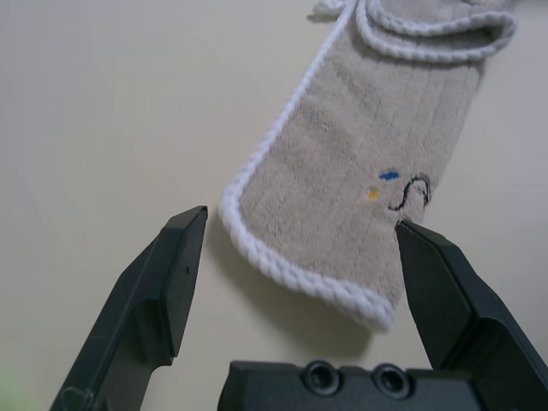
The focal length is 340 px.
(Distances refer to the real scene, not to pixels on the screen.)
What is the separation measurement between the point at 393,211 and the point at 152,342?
0.140 m

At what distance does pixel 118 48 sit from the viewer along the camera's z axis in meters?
0.293

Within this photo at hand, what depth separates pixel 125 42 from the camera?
297 millimetres

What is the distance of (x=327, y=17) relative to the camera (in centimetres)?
30.5

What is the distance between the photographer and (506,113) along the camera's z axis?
0.244 metres

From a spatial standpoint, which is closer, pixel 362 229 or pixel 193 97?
pixel 362 229

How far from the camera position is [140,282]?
3.16 inches

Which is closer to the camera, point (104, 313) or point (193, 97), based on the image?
point (104, 313)

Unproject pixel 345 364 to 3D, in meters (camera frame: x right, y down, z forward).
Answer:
(0.035, 0.077, 0.165)

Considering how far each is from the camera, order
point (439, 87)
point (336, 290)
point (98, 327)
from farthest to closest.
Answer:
point (439, 87) → point (336, 290) → point (98, 327)

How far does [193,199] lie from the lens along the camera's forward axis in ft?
0.689

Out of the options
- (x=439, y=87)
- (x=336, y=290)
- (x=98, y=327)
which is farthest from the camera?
(x=439, y=87)

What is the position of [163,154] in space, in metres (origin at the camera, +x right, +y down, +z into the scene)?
(-0.075, -0.035, 0.230)

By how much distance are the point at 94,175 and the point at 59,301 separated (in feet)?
0.273

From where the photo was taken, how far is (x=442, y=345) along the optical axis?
8.9 cm

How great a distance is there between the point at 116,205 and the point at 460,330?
19.5cm

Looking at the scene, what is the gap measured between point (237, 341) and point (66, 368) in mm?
83

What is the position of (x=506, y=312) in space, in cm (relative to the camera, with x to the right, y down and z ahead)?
(5.3, 2.4, 7.7)

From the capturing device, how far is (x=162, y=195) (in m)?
0.212

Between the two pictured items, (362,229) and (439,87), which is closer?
(362,229)

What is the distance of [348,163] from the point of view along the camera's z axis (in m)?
0.209

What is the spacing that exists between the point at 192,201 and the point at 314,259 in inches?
3.41

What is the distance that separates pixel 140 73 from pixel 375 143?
19.5cm
